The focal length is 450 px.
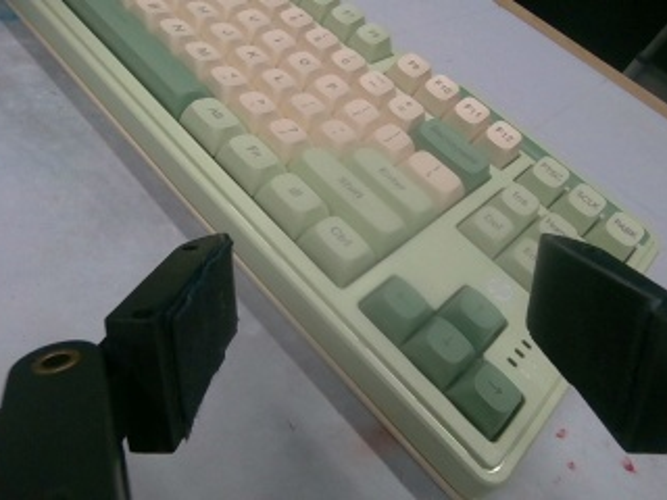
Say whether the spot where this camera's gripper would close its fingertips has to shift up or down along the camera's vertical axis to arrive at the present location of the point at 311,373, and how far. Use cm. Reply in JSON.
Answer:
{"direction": "down", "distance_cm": 3.5}

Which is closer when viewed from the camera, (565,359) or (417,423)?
(565,359)

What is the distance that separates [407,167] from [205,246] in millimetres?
113

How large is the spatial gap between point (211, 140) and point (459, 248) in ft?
0.333

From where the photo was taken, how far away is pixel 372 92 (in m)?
0.204

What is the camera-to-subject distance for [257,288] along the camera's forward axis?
0.166 m

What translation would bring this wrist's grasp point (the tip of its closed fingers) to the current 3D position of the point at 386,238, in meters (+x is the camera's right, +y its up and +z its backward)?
(0.006, 0.010, -0.046)

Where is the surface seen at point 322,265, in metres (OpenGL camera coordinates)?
(-0.004, -0.005, -0.152)

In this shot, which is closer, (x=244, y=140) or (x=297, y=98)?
(x=244, y=140)

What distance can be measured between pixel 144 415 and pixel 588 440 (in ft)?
0.531

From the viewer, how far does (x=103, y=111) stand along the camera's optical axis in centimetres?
19.5

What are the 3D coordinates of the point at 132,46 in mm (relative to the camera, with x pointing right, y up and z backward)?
(-82, 83, -186)

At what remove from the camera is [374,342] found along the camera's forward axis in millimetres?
140

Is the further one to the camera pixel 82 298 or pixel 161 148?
pixel 161 148

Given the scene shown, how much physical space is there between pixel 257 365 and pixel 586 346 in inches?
3.96

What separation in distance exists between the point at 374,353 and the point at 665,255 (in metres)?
0.211

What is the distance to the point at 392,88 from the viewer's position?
0.679 feet

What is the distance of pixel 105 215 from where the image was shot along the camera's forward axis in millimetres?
168

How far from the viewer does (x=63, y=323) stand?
0.461ft

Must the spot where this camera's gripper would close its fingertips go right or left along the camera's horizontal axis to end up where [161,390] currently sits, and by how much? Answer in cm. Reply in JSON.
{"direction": "left", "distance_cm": 3.8}

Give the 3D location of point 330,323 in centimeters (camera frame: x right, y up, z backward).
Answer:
(-0.1, -2.3, -14.4)

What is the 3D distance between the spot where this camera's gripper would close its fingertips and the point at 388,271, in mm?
46

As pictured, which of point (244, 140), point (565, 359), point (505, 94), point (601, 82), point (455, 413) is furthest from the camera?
point (601, 82)

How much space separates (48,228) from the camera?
0.520ft

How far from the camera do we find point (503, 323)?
0.507ft

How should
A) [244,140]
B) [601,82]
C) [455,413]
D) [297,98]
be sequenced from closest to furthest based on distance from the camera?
1. [455,413]
2. [244,140]
3. [297,98]
4. [601,82]

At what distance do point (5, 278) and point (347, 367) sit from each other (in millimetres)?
111
